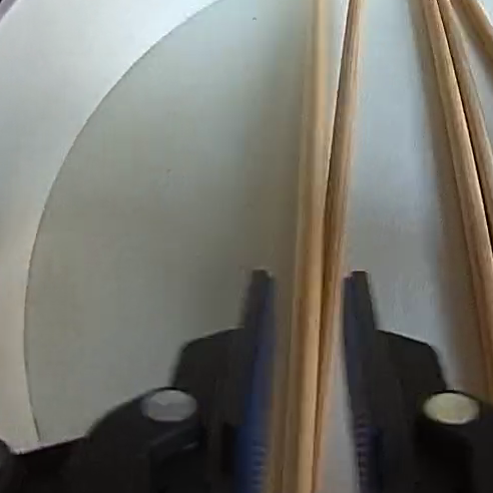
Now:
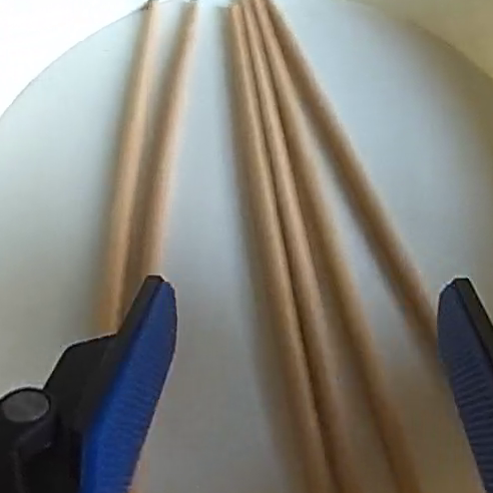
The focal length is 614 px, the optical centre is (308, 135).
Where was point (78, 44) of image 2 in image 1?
[213, 2]
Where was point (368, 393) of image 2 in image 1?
out of view
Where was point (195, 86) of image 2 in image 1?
[373, 75]
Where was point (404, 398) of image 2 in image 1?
out of view
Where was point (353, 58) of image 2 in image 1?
out of view
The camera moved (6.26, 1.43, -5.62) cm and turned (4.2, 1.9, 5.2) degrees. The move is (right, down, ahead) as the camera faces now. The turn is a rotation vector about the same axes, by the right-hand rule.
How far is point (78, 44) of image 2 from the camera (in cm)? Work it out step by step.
Same point in image 1: (213, 2)
Lens distortion: too large to triangulate
Depth ≈ 26.8 cm
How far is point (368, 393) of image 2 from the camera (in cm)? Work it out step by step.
Same point in image 1: out of view, so can't triangulate
Depth ≈ 20.2 cm
